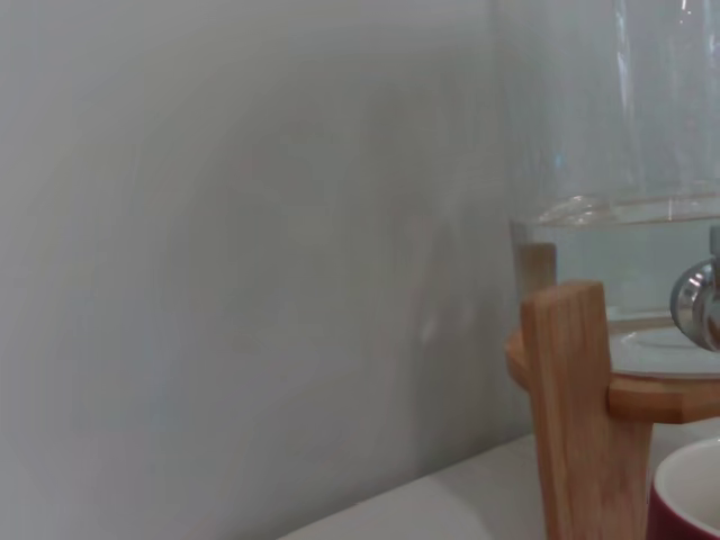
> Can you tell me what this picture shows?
It shows a clear container of liquid with a metal tap on a wooden stand, with part of a red cup with a white inside below it, against a plain pale wall.
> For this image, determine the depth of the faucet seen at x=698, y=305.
Around 0.232 meters
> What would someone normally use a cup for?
A cup is normally used for holding a drink and sipping from it.
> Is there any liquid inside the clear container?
Yes, the container is partly filled with a clear liquid.
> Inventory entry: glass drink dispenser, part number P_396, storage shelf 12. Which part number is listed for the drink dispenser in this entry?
P_396
